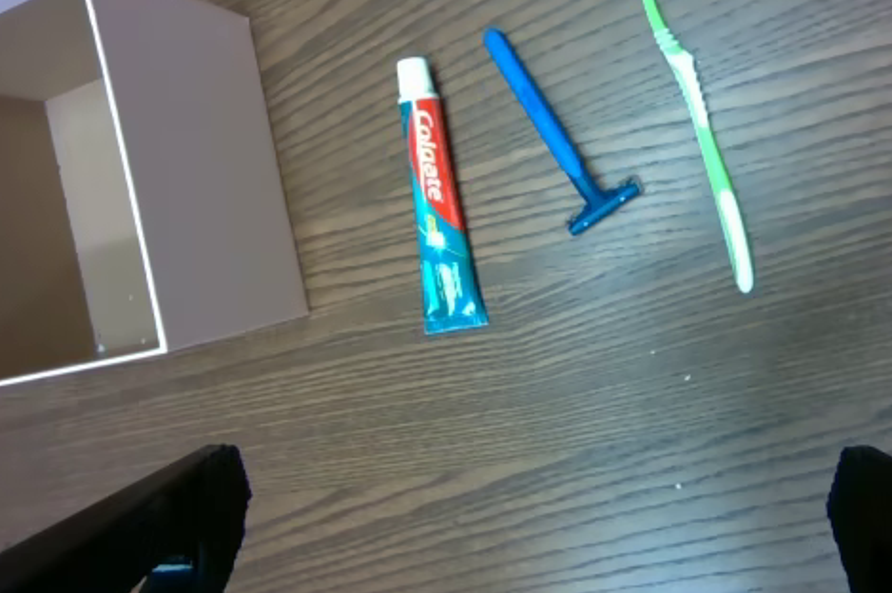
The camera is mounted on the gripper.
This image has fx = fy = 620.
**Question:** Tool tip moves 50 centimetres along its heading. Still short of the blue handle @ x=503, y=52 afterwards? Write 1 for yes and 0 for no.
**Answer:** 0

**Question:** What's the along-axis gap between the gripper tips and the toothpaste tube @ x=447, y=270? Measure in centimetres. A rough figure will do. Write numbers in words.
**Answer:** Twenty-two centimetres.

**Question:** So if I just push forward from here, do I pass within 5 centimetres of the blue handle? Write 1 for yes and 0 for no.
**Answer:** 1

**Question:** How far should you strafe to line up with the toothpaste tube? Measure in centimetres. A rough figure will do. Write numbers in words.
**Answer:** Four centimetres left.

